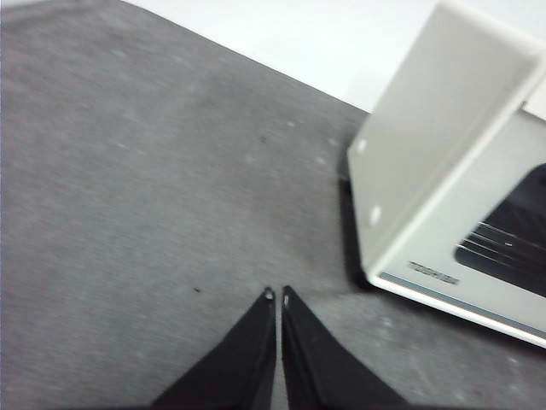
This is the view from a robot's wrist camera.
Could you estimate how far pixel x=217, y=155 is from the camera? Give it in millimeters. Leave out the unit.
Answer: 395
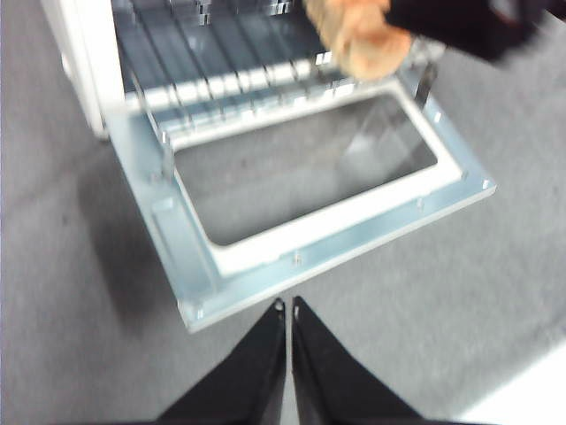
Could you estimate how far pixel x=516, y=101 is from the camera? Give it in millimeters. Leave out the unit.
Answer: 497
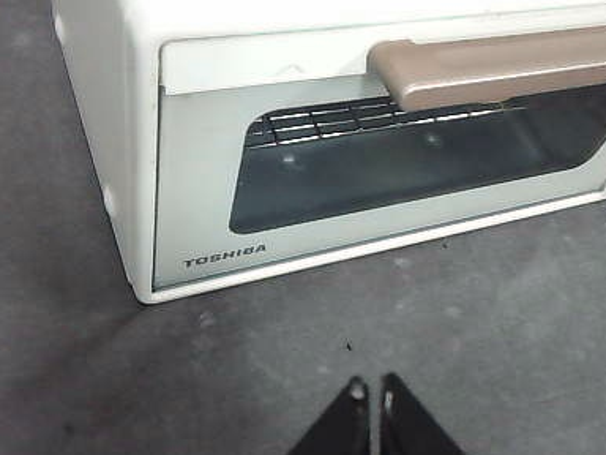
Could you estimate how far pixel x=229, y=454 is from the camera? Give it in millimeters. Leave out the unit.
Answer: 357
